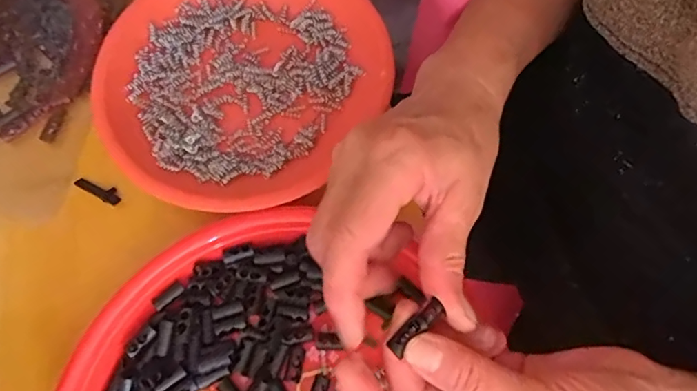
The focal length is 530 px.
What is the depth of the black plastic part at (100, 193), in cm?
34.3
